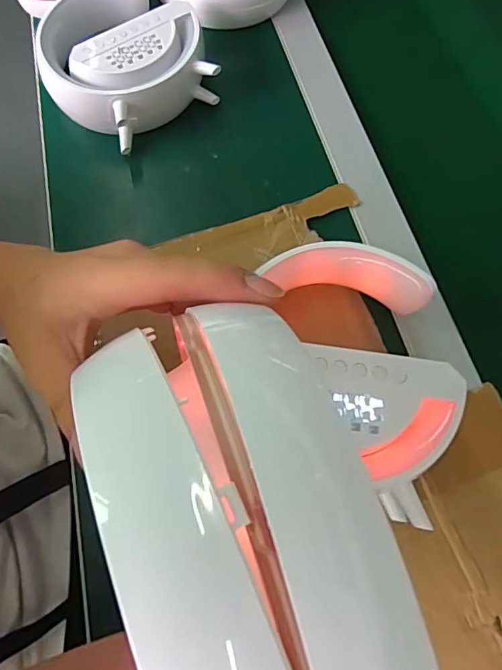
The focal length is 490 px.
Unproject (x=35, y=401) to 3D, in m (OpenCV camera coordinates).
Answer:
(-0.213, 0.055, 0.484)

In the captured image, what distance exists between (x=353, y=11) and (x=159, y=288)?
56.5 cm

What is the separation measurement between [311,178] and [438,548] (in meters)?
0.27

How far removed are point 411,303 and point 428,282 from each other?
0.081 ft

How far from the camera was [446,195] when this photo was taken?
0.60 meters

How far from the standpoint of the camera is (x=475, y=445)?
0.37 meters

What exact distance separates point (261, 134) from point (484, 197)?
31.1 cm

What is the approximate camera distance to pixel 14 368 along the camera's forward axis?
49.0cm

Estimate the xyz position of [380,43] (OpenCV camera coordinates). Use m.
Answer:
(0.158, -0.368, 0.567)

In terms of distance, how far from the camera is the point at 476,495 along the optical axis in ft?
1.20

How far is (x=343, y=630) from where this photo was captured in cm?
14.2

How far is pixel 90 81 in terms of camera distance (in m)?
0.37

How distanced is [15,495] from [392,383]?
33.3 centimetres

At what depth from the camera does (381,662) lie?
5.72 inches

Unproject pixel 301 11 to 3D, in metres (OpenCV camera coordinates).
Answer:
(0.052, -0.347, 0.467)

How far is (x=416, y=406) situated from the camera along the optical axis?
31.6 cm

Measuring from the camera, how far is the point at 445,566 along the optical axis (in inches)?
13.75

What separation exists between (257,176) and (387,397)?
0.689ft
